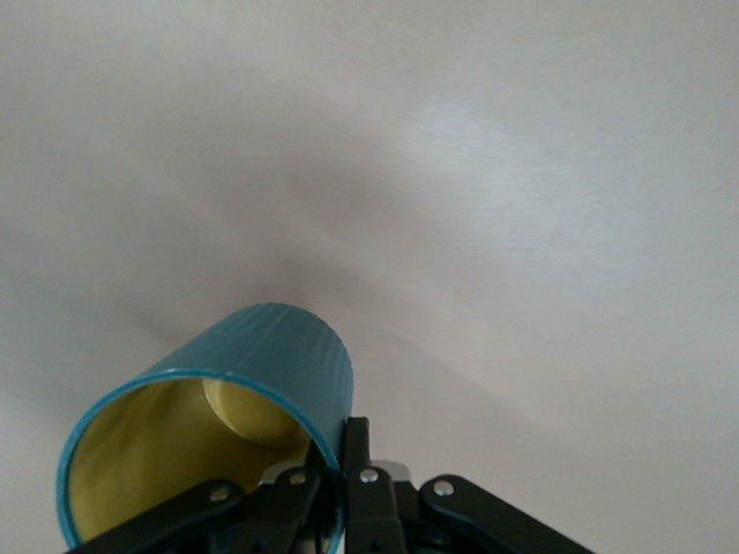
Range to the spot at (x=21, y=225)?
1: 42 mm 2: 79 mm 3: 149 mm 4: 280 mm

4: 280 mm

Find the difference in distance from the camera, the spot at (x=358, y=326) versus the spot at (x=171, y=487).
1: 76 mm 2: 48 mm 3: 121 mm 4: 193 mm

3: 121 mm

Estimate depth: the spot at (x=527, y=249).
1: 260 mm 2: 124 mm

1: 260 mm

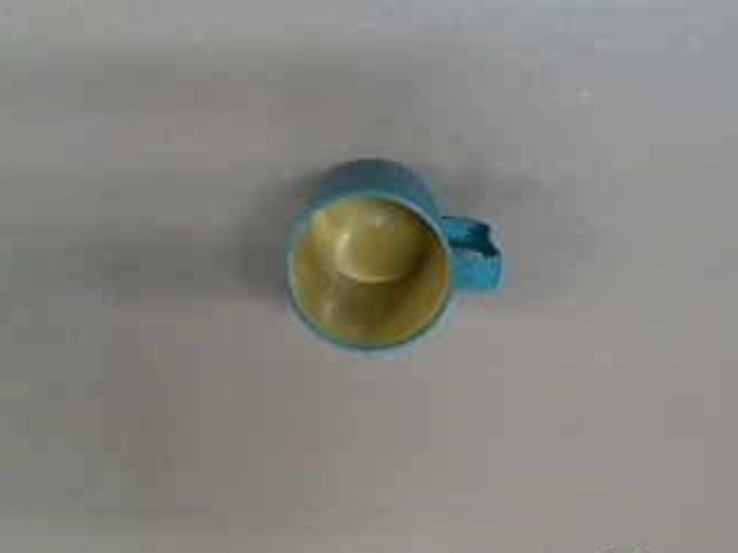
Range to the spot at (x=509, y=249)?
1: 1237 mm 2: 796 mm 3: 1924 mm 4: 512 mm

4: 512 mm

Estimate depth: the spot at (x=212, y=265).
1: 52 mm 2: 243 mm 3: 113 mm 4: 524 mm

4: 524 mm

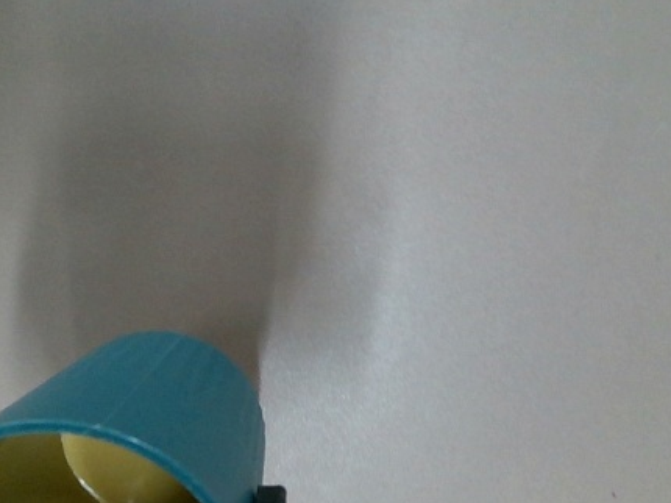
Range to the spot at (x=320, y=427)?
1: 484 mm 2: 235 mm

2: 235 mm

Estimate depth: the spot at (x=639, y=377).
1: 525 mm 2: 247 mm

2: 247 mm

